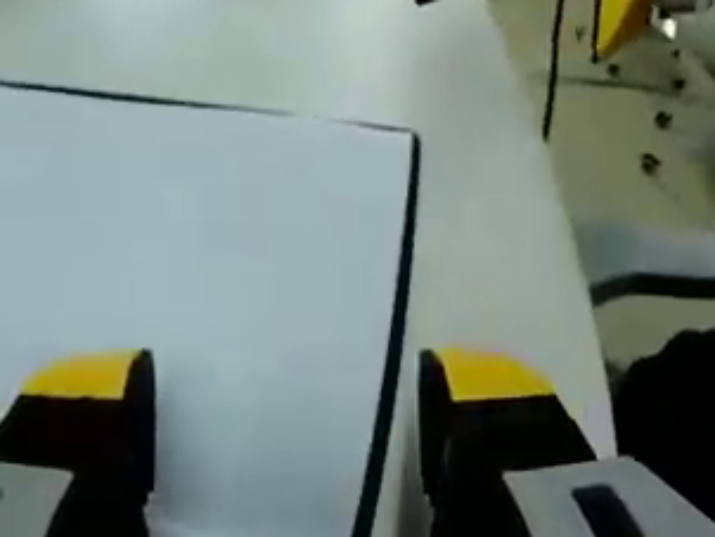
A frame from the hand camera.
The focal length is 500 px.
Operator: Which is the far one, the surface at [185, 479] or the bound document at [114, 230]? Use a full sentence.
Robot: Comparing how far the surface at [185, 479] and the bound document at [114, 230] are from the camera, the farther is the bound document at [114, 230].
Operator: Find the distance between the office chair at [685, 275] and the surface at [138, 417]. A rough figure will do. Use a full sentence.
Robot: The distance from the office chair at [685, 275] to the surface at [138, 417] is 34 centimeters.
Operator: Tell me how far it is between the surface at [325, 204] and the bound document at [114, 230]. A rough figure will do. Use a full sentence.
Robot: Going straight from the surface at [325, 204] to the bound document at [114, 230] covers 8 centimeters.
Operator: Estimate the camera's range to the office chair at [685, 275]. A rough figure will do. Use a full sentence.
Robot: Judging by eye, the office chair at [685, 275] is 30 centimeters from the camera.
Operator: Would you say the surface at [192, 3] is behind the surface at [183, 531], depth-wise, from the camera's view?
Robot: yes
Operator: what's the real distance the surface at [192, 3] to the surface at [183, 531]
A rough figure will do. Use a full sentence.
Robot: The Euclidean distance from the surface at [192, 3] to the surface at [183, 531] measures 35 centimeters.
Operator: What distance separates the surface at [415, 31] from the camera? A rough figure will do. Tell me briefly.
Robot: The surface at [415, 31] is at a depth of 31 centimeters.
